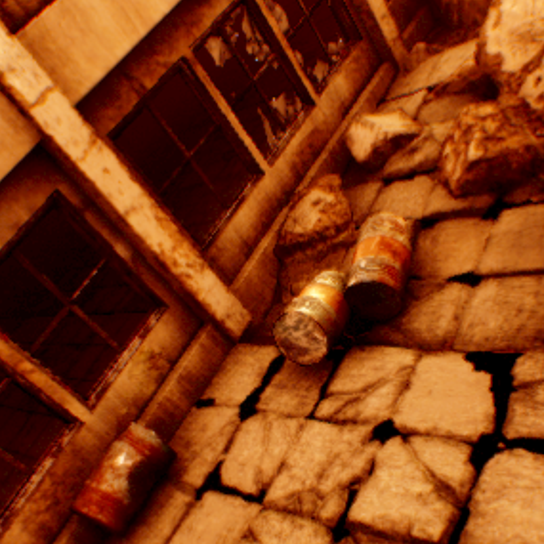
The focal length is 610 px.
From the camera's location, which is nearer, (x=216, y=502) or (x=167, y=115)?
(x=216, y=502)

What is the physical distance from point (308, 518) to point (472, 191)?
145 inches

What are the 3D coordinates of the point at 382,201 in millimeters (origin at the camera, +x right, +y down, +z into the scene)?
(1313, -779, 7377)

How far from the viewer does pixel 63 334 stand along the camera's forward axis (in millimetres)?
8960

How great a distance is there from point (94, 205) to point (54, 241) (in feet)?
25.0

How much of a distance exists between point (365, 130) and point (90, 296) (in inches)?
186

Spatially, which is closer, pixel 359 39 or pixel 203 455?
pixel 203 455

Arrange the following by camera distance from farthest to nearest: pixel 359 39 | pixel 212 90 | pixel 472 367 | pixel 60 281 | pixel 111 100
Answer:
pixel 60 281 → pixel 359 39 → pixel 212 90 → pixel 111 100 → pixel 472 367

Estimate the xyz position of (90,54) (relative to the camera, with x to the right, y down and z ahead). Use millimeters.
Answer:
(-1637, -1915, 6015)

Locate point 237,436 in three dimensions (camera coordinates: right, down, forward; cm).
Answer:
(-32, 157, 561)

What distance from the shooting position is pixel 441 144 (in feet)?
23.8

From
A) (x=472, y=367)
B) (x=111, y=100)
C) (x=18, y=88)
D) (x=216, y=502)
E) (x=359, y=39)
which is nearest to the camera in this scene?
(x=472, y=367)

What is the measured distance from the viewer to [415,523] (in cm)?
373

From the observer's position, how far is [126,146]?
1454cm

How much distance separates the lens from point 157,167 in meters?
12.5

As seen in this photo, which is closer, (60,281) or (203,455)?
(203,455)

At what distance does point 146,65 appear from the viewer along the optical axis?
21.6 ft

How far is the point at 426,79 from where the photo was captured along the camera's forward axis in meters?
8.70

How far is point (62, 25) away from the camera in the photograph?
230 inches

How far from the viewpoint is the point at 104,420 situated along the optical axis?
5.83 metres

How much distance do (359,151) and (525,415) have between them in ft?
15.0

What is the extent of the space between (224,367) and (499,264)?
2997 mm

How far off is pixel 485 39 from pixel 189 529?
584 centimetres
